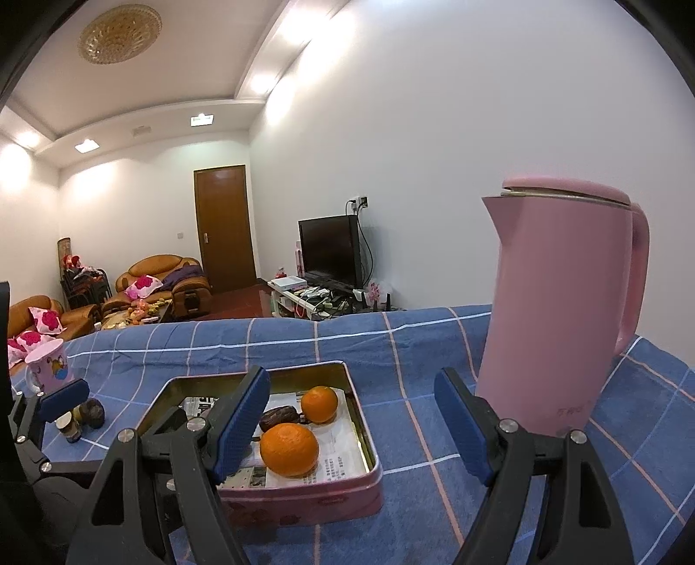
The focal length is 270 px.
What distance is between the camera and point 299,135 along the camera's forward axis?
85.61 inches

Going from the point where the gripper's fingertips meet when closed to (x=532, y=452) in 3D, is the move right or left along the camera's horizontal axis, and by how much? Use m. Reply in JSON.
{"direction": "right", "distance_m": 0.054}

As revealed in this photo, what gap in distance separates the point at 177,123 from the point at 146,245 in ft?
6.33

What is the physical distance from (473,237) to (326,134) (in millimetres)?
1454

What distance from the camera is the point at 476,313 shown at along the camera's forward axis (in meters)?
0.32

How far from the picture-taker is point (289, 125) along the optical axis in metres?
2.33

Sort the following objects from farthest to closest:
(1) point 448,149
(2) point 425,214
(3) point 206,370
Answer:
1. (2) point 425,214
2. (1) point 448,149
3. (3) point 206,370

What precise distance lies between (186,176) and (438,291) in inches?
163.63

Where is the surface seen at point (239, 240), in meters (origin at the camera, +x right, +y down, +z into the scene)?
(-1.819, -0.967, 4.065)

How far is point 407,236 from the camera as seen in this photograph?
4.483ft

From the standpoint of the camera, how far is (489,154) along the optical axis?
0.84 m

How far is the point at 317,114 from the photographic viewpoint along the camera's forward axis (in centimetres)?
183.6

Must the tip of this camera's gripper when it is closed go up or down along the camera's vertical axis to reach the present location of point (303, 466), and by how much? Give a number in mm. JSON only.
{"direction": "down", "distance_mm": 86}

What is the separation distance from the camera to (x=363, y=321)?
334 millimetres

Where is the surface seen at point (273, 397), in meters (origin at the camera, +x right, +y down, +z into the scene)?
(-0.083, 0.106, 0.268)

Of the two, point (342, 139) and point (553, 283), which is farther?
point (342, 139)

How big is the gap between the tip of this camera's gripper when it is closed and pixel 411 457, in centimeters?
12.0

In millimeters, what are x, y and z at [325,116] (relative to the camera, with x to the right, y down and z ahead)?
(-198, -1451, 1759)

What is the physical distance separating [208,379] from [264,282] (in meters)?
4.32

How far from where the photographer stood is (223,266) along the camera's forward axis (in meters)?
3.98

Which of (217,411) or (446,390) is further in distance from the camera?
(446,390)

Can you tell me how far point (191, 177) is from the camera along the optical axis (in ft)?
11.15

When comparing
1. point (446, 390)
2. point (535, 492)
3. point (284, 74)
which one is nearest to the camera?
point (446, 390)

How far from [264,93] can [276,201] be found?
5.346 feet

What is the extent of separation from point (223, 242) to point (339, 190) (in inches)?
113.71

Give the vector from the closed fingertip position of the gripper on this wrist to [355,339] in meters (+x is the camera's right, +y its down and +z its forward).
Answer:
(0.005, 0.011, 0.184)

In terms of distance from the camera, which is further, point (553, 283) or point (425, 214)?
point (425, 214)
